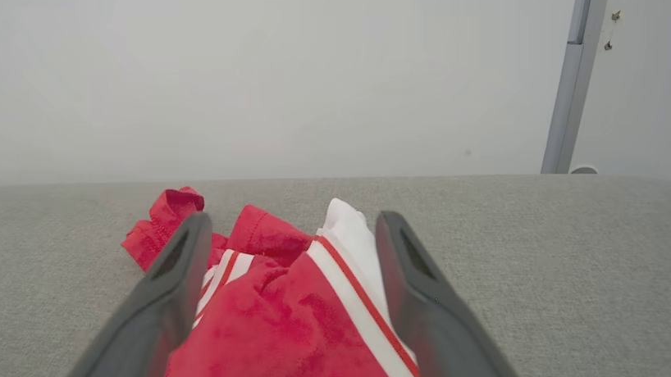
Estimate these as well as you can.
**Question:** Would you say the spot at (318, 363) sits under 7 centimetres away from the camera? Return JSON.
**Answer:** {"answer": false}

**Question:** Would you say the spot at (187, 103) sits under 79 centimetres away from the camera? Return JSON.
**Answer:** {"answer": true}

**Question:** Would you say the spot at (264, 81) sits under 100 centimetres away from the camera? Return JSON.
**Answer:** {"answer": true}

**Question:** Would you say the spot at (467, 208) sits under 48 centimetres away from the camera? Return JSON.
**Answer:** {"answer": true}

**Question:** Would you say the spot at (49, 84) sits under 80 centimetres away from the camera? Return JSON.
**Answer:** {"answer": true}

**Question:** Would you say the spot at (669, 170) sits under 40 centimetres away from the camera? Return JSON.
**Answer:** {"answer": false}

